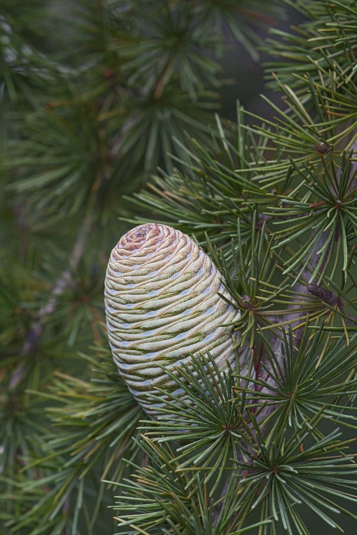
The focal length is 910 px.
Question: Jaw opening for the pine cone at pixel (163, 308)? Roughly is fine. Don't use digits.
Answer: five centimetres

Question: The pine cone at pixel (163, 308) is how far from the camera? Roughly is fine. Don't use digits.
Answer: thirty-six centimetres

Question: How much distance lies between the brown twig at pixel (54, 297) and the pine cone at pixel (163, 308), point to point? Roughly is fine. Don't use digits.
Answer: twenty centimetres

